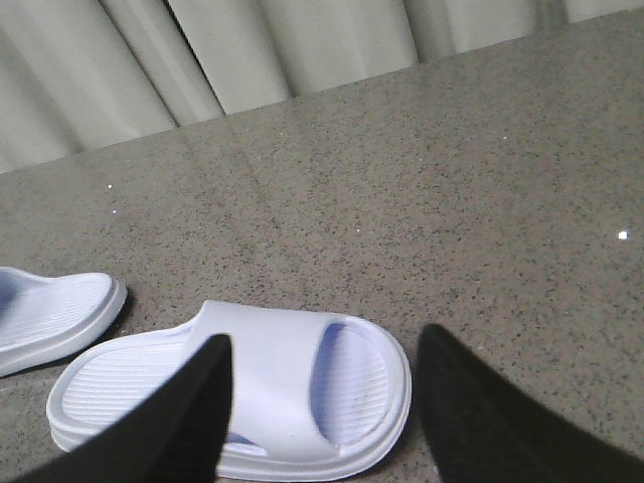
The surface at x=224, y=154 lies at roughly 578 mm from the camera.
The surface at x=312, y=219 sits 427 mm from the camera.
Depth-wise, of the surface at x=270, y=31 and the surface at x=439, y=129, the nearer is the surface at x=439, y=129.
